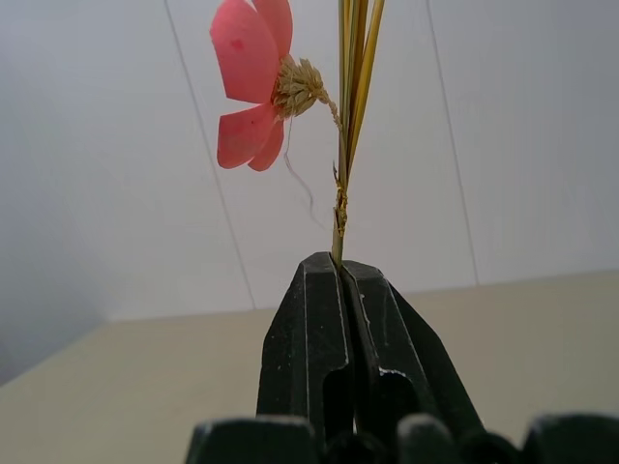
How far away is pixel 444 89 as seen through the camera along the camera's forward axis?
1.837 feet

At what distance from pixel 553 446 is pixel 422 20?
0.609 metres

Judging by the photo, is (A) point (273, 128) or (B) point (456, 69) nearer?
(A) point (273, 128)

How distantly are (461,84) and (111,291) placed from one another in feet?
2.677

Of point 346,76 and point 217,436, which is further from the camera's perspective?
point 346,76

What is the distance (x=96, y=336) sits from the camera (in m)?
0.853

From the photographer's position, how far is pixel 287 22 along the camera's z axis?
0.327 feet

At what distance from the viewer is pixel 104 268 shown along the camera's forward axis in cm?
84.9

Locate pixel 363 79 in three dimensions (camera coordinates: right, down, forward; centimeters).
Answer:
(1.5, -3.8, 9.4)

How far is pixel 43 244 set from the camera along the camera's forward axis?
87.5cm

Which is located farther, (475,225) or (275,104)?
(475,225)

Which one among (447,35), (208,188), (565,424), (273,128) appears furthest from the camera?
(208,188)

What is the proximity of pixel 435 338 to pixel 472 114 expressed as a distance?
574 millimetres

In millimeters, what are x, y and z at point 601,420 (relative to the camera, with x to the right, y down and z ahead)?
(36, 23, 45)

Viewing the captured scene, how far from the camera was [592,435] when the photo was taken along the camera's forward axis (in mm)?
44

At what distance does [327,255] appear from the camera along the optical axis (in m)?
0.094

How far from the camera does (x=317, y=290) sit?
0.073 m

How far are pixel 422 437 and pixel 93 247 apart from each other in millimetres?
929

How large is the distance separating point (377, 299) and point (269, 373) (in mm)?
24

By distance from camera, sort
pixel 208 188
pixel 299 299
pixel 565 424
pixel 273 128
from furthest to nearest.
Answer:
1. pixel 208 188
2. pixel 273 128
3. pixel 299 299
4. pixel 565 424

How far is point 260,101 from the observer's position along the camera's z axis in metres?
0.099

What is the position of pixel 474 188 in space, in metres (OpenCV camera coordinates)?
(0.260, -0.067, 0.579)

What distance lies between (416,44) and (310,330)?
0.588 metres
